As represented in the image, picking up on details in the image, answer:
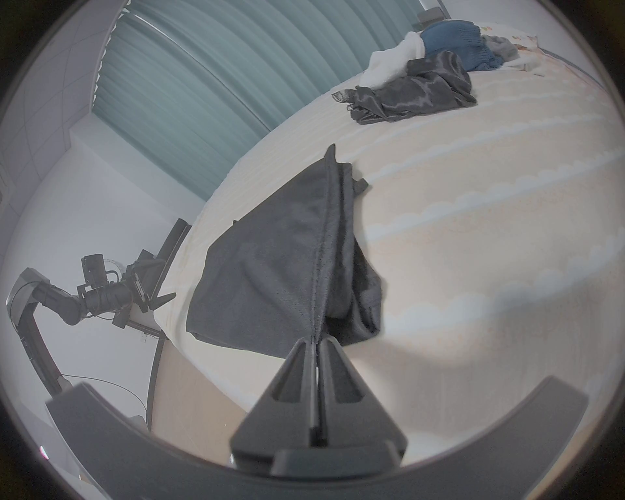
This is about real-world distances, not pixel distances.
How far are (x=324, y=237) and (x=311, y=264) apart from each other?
0.080ft

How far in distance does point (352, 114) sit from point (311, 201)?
24.0 centimetres

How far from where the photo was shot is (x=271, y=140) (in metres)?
0.83

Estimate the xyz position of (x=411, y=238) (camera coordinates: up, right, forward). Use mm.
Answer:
(9, 76, 116)

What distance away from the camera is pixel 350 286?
0.11 m

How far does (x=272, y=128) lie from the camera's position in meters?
1.39

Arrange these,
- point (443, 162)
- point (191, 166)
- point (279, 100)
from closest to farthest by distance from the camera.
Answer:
point (443, 162) < point (279, 100) < point (191, 166)

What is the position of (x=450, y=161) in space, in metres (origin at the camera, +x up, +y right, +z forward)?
(0.084, 0.133, 0.121)

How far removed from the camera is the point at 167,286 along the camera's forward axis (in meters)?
0.66

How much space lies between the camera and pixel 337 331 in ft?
0.33

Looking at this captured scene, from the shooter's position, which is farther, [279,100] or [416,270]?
[279,100]

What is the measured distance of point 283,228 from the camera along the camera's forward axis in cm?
18.3

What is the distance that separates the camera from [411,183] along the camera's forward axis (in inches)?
5.50

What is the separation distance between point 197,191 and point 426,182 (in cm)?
284.8

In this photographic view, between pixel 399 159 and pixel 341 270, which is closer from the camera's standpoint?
pixel 341 270

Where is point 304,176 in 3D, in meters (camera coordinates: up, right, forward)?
(0.095, -0.009, 0.208)

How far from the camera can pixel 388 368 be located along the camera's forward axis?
0.271 feet

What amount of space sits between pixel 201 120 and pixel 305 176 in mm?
2002

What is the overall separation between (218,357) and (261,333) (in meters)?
0.12

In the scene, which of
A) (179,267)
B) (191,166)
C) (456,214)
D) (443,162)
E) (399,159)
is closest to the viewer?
(456,214)

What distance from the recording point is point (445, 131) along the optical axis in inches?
5.49

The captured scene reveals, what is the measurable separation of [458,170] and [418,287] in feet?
0.38

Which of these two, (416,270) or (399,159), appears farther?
(399,159)
